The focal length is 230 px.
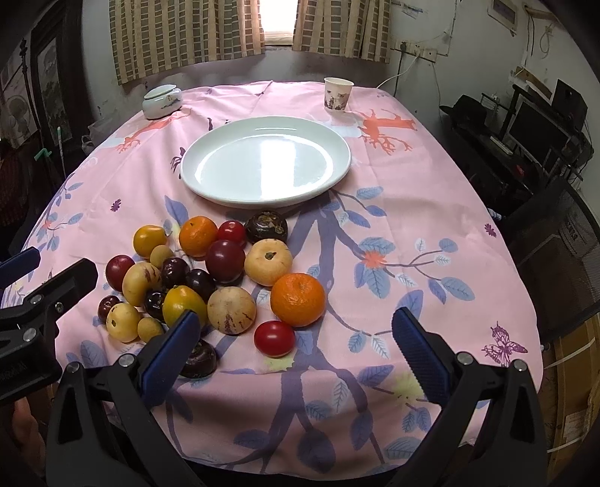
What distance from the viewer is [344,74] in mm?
962

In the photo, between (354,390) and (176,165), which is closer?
(354,390)

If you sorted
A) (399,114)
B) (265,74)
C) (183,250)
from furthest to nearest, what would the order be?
(265,74), (399,114), (183,250)

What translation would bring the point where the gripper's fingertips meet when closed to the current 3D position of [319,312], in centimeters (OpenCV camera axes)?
(1.7, 1.8, 5.1)

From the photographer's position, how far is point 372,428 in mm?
129

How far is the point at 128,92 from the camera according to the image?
93.4 centimetres

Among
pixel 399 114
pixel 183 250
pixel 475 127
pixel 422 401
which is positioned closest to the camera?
pixel 422 401

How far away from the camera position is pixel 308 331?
0.19 meters

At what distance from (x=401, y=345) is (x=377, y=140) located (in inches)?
16.09

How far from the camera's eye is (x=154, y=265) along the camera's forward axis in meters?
0.21

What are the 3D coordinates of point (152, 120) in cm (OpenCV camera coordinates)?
(-44.5, -38.5, 52.9)

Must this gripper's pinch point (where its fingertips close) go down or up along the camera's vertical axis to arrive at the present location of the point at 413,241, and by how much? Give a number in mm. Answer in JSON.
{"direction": "up", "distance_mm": 40}

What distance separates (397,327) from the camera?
0.10 m

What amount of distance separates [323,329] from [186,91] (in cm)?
92.7

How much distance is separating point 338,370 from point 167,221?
25.6cm

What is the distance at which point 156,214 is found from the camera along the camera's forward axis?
0.911ft

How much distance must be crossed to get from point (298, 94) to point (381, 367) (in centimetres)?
68.4

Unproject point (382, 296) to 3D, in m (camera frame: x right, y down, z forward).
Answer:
(0.084, 0.050, 0.211)

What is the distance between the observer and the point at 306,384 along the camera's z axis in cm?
14.3

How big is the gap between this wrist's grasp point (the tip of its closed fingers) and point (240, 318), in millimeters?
68

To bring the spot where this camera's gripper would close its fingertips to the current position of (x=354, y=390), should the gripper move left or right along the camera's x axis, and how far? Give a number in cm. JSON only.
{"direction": "right", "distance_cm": 4.1}

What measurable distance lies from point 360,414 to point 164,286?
8.14 inches

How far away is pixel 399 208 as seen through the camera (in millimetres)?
286

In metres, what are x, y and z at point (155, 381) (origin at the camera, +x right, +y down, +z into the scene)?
(-0.050, 0.048, 0.059)

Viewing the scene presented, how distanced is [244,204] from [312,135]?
215mm

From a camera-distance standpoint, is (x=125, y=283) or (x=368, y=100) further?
(x=368, y=100)

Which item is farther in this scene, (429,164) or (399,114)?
(399,114)
